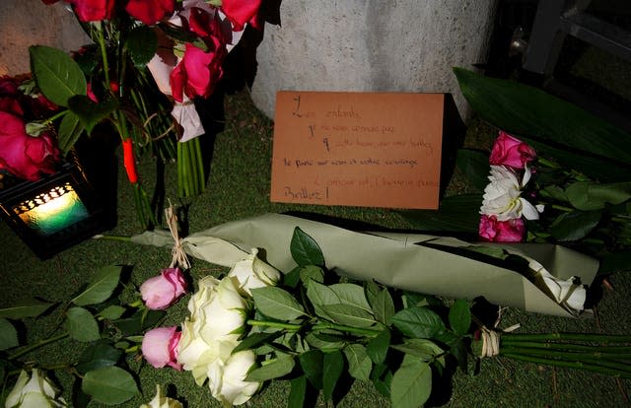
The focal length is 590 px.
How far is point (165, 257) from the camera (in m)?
0.83
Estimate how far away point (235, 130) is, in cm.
96.4
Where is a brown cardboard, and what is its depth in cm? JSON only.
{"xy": [357, 148], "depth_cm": 79.2}
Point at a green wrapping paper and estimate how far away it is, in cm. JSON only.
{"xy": [392, 257], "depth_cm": 66.8}
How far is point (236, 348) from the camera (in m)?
0.60
